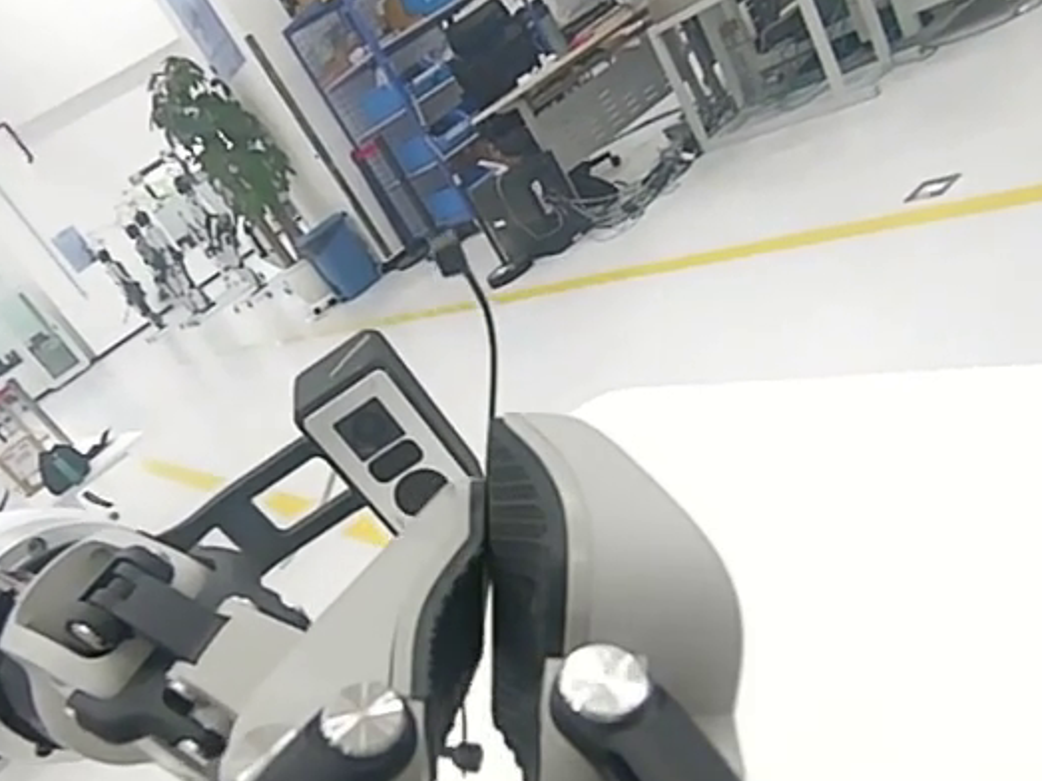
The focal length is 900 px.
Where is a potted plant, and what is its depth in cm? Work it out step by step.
Location: (196, 112)
Opposite edges: (153, 75), (298, 220)
Apparent size = sqrt((298 - 153)^2 + (220 - 75)^2) = 205 px
True size ≈ 123.5 cm
Depth = focal length * true size / apparent size = 900 * 123.5 / 205 = 542.2 cm
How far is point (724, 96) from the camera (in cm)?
414.6
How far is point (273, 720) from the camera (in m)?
0.088
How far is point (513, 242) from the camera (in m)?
4.118
